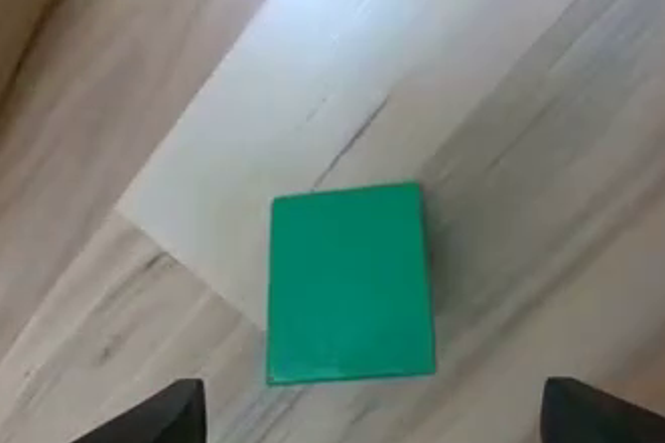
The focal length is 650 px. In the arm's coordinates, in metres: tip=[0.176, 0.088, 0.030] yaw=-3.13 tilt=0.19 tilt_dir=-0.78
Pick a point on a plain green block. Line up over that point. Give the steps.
Plain green block: at (349, 282)
Where the gripper would land: (375, 392)
Error right in the picture ~ -0.005 m
Error up in the picture ~ 0.018 m
Picture right, in the arm's axes = (cos(yaw), sin(yaw)) = (cos(-3.13), sin(-3.13)) = (-1.000, -0.012)
Picture up, in the arm's axes = (-sin(yaw), cos(yaw)) = (0.012, -1.000)
Move = error right * picture right + error up * picture up = -0.005 * (-1.000, -0.012) + 0.018 * (0.012, -1.000) = (0.005, -0.018) m
Goal = tip + move = (0.176, 0.088) + (0.005, -0.018) = (0.181, 0.070) m
Distance to move = sqrt(0.005**2 + (-0.018)**2) = 0.019 m
Already lined up (within 0.02 m)? 0.019 < 0.02, so yes
